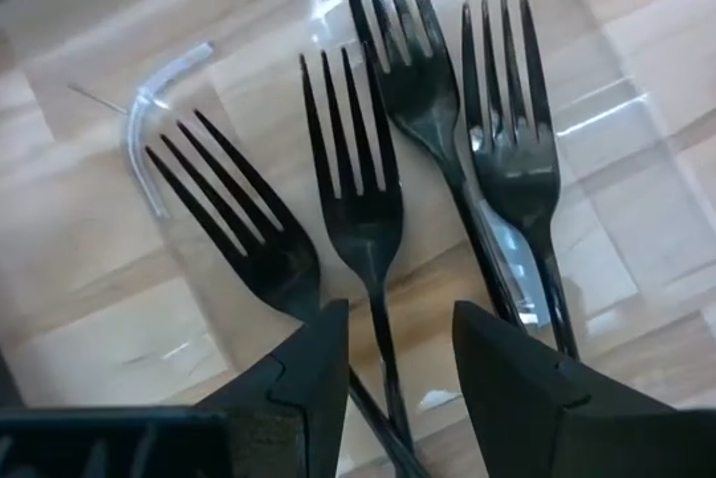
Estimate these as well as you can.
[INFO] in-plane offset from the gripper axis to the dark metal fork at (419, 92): 0.6 cm right; 5.4 cm up
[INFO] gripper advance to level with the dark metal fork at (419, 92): 3.5 cm
